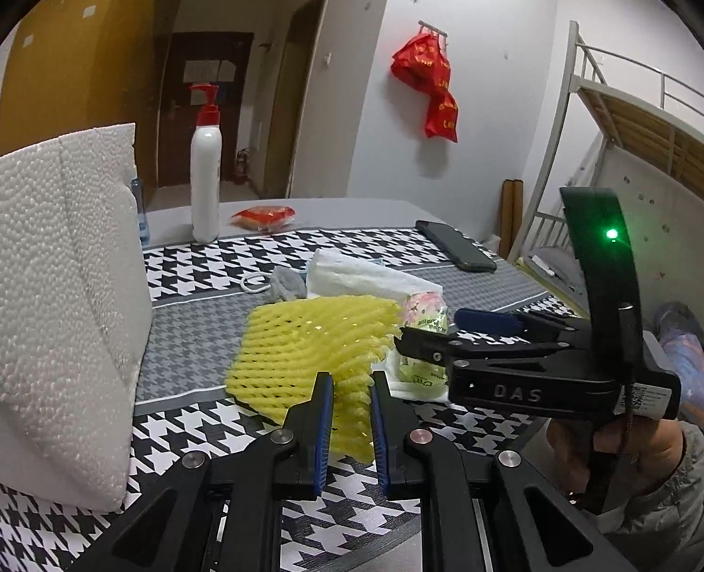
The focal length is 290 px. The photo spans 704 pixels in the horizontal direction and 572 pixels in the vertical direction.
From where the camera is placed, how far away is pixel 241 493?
0.050m

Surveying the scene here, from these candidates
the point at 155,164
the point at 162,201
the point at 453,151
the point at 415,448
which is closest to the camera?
the point at 415,448

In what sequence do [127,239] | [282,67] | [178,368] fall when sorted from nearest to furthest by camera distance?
1. [127,239]
2. [178,368]
3. [282,67]

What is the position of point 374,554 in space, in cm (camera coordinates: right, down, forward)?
(1.2, 13.2, 9.8)

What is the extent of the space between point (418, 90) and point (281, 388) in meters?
1.554

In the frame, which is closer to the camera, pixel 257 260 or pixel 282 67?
pixel 257 260

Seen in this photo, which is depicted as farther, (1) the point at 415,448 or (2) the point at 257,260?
(2) the point at 257,260

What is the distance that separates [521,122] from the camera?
1698 mm

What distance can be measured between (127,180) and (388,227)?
0.409 metres

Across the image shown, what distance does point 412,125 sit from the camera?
1356mm

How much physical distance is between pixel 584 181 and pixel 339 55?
190.5 cm

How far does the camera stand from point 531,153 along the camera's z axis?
75.43 inches

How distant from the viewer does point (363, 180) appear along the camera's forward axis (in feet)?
4.669

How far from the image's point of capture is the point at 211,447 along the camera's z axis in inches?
5.26

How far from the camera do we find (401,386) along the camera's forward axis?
0.617ft

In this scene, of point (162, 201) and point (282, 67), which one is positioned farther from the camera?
point (162, 201)

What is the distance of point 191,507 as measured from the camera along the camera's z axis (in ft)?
0.142

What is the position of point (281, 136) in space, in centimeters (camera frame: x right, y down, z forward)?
(-65.4, -141.7, 243.0)

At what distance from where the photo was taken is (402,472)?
0.063 meters

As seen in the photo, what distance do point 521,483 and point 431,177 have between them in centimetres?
176.1

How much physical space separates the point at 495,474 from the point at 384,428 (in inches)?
1.44

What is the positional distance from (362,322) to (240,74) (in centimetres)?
393.1

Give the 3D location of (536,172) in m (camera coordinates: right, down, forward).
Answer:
(1.511, -0.962, 1.918)
